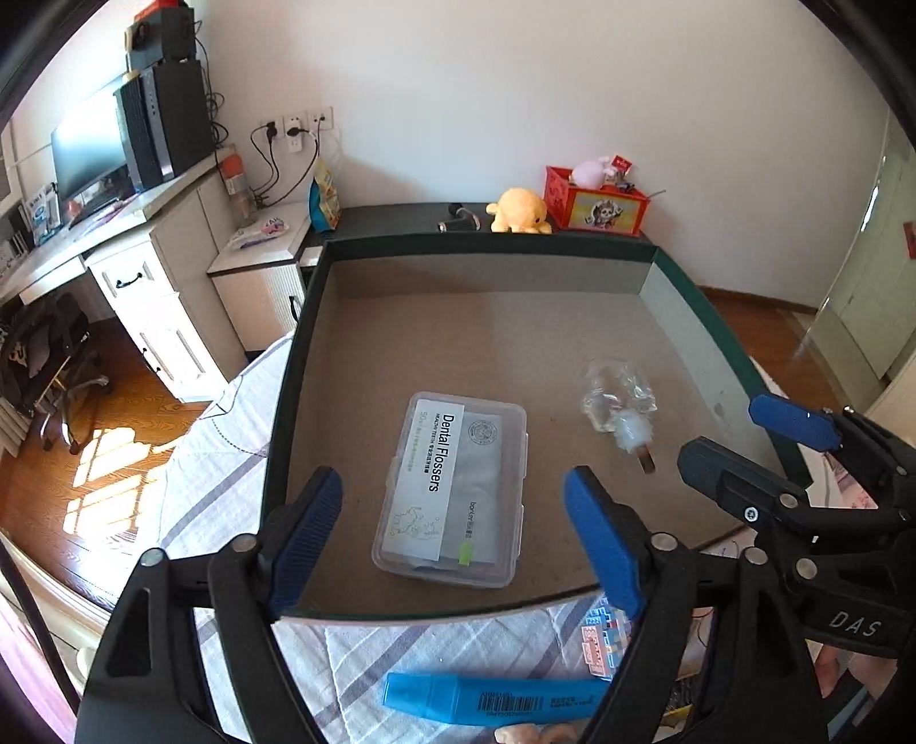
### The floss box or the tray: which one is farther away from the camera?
The tray.

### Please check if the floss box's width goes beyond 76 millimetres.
No.

